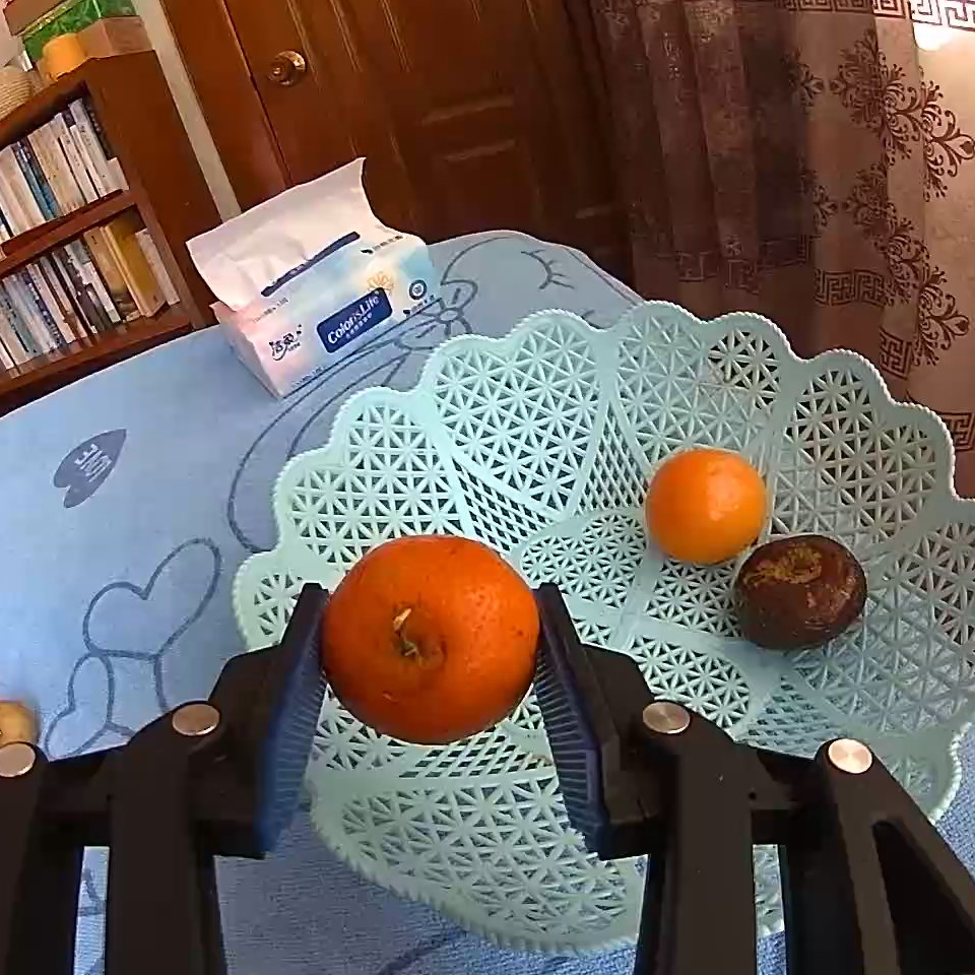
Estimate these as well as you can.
(1) Determine the bigger item in real life: the tissue box @ 343,295 or the tangerine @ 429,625.
Solution: the tissue box
(2) Going by the image alone, is the tissue box @ 343,295 on the right or the left of the fruit basket @ 524,442?
Solution: left
(3) Is the tissue box @ 343,295 farther from or closer to the camera than the fruit basket @ 524,442? State which.
Solution: farther
(4) Okay, so there's the fruit basket @ 524,442. Is the tangerine closer to the camera than that, or farther?
Solution: closer
(5) To get the tissue box @ 343,295 onto the fruit basket @ 524,442, is the required image direction down or up?
Solution: down
(6) Considering only the image's vertical axis, to reach the fruit basket @ 524,442, which way does the tangerine need to move?
Solution: up
